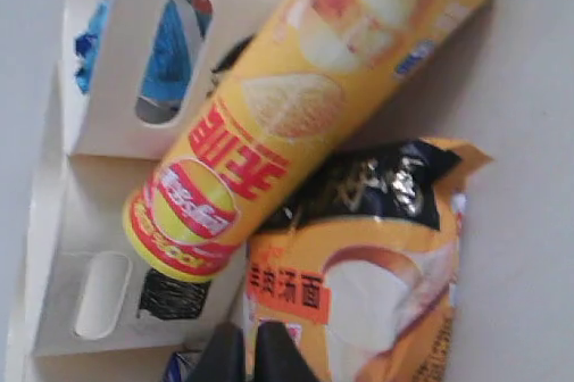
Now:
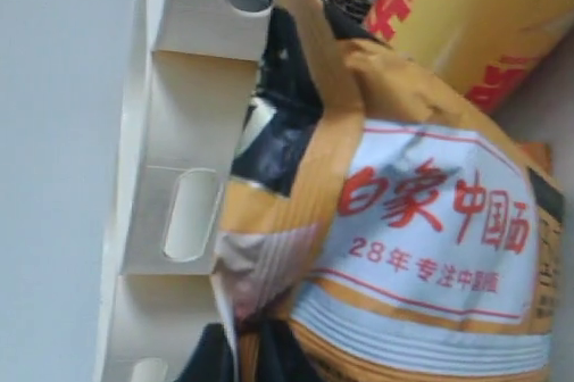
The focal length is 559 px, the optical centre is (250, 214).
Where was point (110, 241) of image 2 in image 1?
[15, 326]
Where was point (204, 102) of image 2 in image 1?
[113, 195]
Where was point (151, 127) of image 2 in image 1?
[66, 218]
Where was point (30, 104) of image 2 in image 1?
out of view
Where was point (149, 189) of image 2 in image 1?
[63, 273]
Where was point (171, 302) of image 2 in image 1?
out of view
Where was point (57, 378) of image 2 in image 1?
out of view
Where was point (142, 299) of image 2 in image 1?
[52, 380]
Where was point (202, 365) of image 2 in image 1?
on the gripper
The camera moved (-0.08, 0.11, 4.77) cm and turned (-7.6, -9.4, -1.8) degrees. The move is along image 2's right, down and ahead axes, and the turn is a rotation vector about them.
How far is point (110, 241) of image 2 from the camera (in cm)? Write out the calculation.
Same point in image 1: (15, 326)
Lens distortion: small
Without the rotation = (15, 326) rotated by (7.6, 9.4, 1.8) degrees = (118, 241)
Shift in x = 118 − 110 = 8 px, too small to triangulate
Depth ≈ 66.0 cm
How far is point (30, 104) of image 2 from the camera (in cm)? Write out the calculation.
Same point in image 1: out of view, so can't triangulate
Depth ≈ 56.0 cm
